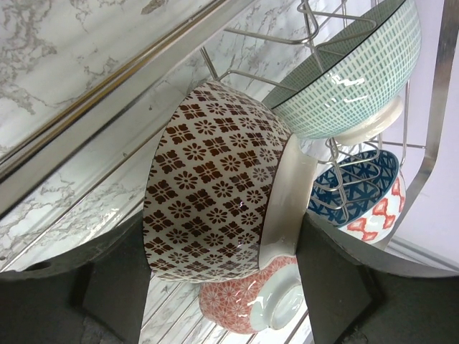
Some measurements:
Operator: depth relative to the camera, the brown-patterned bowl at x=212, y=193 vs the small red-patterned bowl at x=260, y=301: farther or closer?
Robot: Closer
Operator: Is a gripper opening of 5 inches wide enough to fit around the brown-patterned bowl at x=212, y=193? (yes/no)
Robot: Yes
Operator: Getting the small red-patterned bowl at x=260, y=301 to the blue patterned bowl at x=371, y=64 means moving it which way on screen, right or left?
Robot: Right
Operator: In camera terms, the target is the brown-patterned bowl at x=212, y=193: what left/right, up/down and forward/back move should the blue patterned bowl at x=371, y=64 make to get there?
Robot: Left by 3.0 inches, down by 2.4 inches, back by 1.3 inches
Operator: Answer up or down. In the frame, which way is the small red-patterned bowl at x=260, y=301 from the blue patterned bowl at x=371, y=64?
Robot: Down
